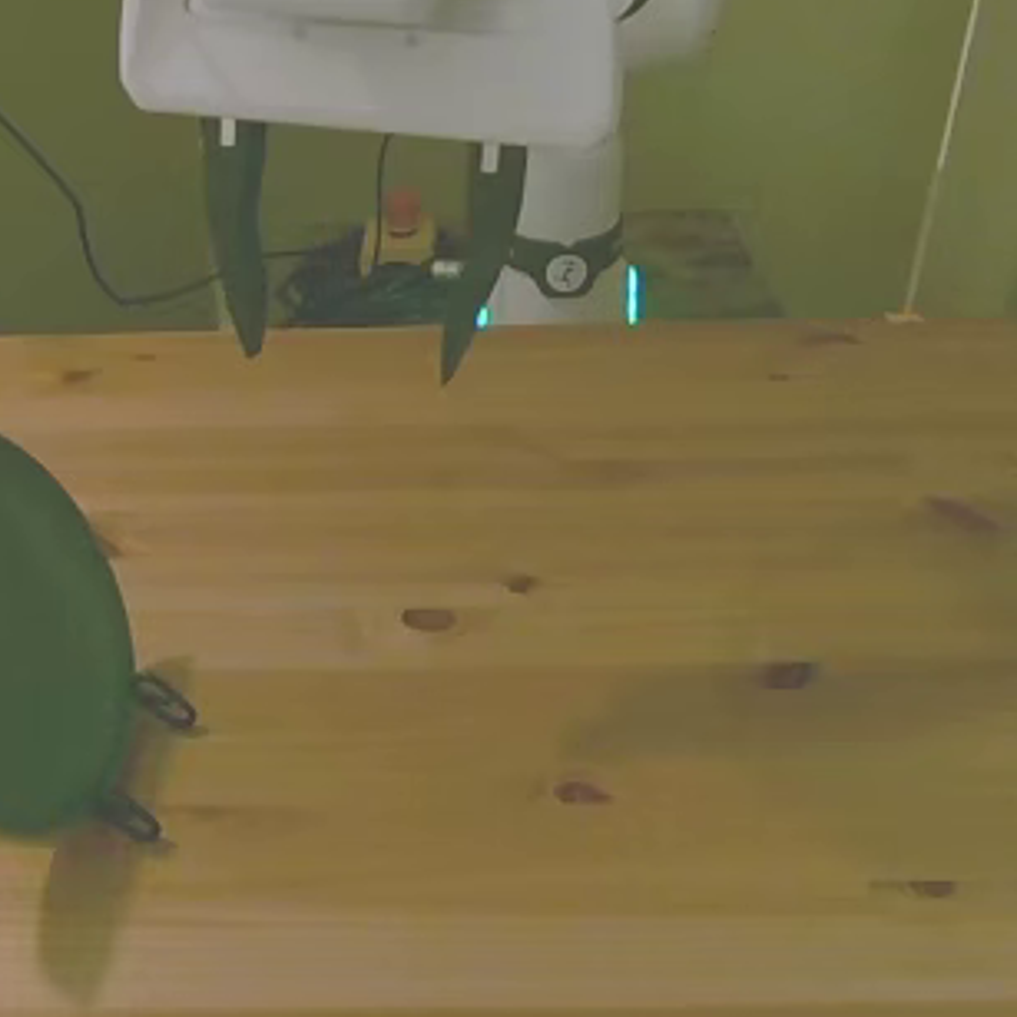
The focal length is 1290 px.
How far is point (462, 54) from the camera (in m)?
0.477
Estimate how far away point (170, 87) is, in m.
0.514
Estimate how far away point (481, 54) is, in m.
0.475
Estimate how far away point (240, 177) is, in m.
0.523
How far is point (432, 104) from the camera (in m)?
0.485
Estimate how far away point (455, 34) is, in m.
0.476
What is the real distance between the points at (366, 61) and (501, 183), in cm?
7.0
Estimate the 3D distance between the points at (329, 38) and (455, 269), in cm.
10.1
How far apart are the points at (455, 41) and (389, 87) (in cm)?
3.0
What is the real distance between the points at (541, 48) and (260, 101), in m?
0.112
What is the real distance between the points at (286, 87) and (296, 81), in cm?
0.5
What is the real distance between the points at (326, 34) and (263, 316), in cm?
12.5
